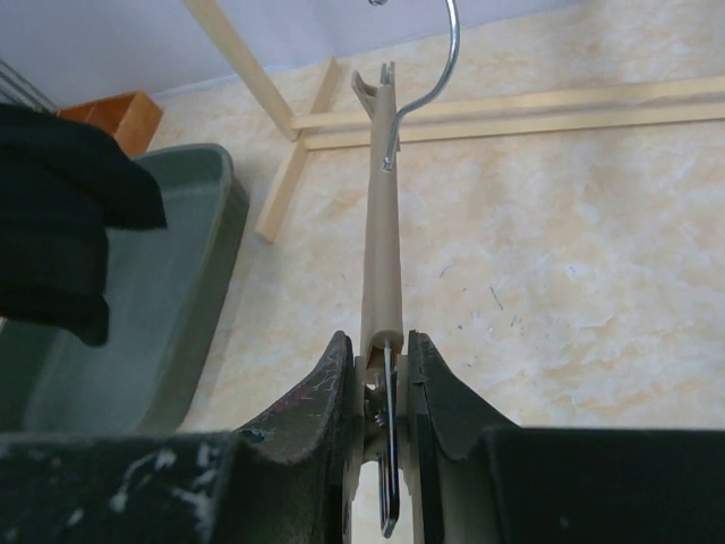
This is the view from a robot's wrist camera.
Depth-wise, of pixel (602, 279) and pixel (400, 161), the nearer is pixel (602, 279).
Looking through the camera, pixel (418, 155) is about 52.1 centimetres away.
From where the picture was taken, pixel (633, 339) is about 34.5 centimetres away.
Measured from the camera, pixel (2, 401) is 54.3 centimetres away.
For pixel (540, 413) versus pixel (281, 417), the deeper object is pixel (540, 413).
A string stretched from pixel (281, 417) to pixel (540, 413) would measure 31.2 centimetres.
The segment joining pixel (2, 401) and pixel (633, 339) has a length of 61.8 centimetres.
